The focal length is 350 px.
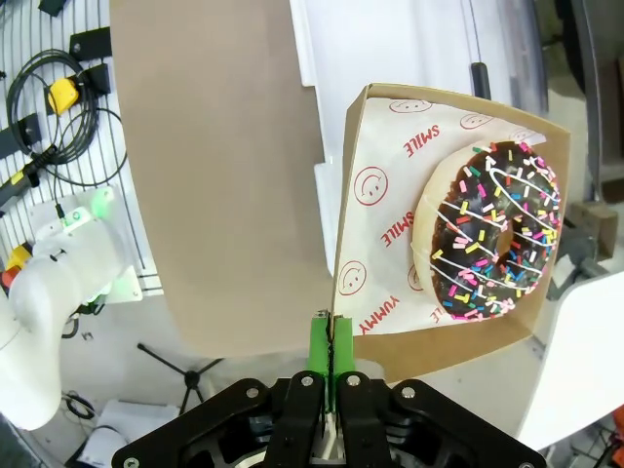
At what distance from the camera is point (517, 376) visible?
1891 millimetres

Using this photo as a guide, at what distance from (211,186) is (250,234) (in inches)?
3.41

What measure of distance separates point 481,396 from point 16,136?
2497 millimetres

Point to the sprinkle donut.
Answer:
(492, 229)

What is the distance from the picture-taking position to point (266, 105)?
430mm

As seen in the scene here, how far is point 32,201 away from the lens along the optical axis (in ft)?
1.878

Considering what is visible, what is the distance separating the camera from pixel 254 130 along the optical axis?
44.0 centimetres

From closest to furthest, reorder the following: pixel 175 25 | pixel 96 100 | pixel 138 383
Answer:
pixel 175 25, pixel 96 100, pixel 138 383

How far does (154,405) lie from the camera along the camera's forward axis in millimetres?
1756

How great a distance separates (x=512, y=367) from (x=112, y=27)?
7.823 feet

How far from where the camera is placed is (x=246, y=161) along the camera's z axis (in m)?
0.454

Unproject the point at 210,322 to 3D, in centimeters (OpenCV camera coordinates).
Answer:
(-16.4, 12.7, 53.8)

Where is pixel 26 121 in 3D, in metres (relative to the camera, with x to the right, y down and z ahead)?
(-0.576, -0.245, 0.509)

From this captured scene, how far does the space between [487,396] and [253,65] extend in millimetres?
2286

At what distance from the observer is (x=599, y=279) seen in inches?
24.23

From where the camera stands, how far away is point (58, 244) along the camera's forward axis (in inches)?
18.97

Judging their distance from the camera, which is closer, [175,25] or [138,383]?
[175,25]

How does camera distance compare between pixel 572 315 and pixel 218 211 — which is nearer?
pixel 218 211
